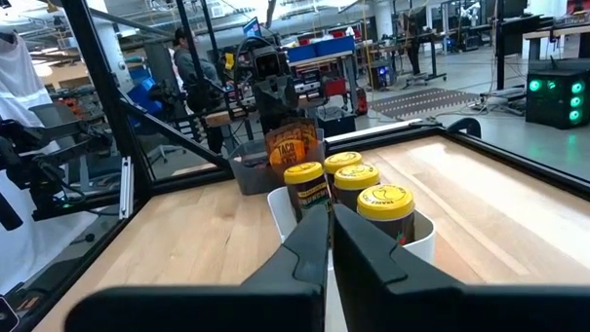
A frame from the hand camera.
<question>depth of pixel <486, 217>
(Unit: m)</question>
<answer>0.407 m</answer>
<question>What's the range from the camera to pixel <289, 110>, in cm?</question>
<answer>56.4 cm</answer>
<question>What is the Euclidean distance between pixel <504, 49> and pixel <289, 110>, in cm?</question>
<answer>451.3 cm</answer>
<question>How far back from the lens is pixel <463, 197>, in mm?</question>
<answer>463 mm</answer>
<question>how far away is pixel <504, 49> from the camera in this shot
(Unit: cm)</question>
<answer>395.5 cm</answer>
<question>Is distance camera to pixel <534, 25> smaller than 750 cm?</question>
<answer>yes</answer>
